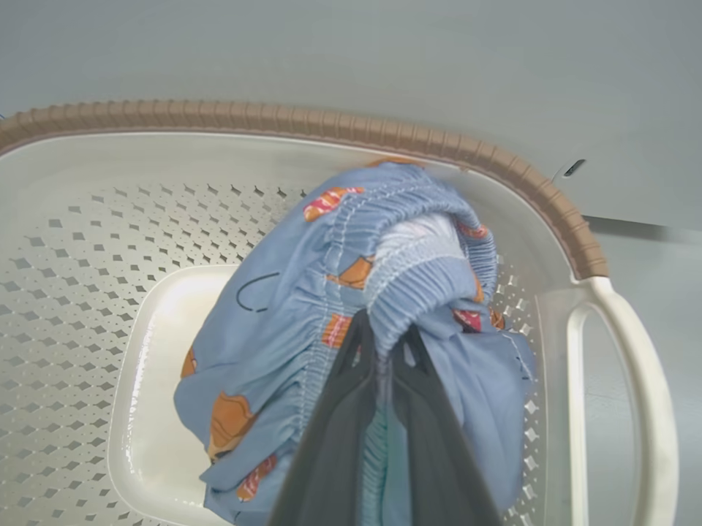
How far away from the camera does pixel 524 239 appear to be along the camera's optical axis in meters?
0.15

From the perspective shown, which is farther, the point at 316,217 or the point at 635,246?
the point at 635,246

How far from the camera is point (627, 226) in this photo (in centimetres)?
28.9

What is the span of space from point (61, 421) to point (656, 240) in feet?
1.49

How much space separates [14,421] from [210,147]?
0.18 metres

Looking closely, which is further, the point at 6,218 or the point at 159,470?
the point at 159,470

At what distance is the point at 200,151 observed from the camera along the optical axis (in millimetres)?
167

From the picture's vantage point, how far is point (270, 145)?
0.16 meters

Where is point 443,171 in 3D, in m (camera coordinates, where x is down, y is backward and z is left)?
(-0.038, -0.151, -0.039)

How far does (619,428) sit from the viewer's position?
0.24 m

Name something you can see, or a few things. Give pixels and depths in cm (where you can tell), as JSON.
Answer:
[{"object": "basket", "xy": [276, 120], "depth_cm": 15.1}, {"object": "clothes", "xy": [276, 321]}]

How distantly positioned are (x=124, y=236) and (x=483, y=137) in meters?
0.22

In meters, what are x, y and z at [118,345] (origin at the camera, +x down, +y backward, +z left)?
(0.057, -0.255, 0.160)

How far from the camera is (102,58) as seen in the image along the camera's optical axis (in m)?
0.17

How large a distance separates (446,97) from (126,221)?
0.610ft

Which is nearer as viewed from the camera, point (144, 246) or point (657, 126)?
point (657, 126)

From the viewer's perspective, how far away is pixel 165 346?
266 mm

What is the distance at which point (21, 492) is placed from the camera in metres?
0.19
